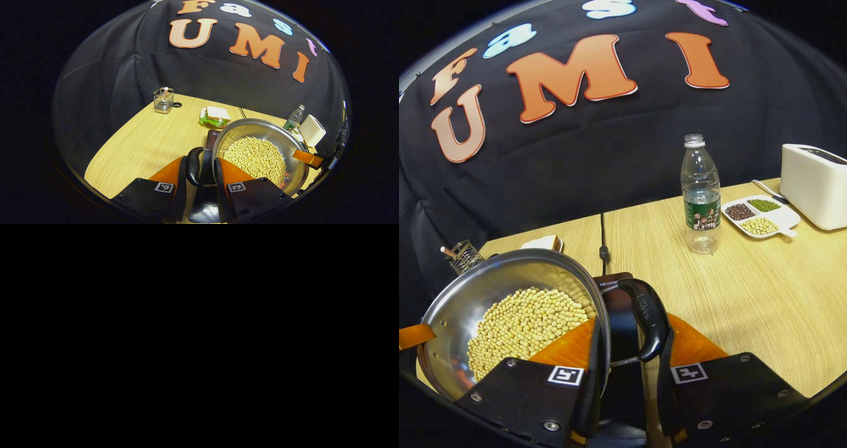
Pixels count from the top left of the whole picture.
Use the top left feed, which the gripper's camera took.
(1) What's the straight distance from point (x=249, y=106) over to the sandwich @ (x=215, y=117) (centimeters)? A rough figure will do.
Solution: ~40 cm
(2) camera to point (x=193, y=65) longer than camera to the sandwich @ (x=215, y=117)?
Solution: yes
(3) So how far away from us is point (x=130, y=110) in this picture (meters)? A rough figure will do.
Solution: ~0.61 m
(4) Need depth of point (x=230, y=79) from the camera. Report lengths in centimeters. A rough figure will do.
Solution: ~58 cm
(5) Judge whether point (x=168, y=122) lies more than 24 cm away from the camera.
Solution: yes
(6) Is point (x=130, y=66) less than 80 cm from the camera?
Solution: yes
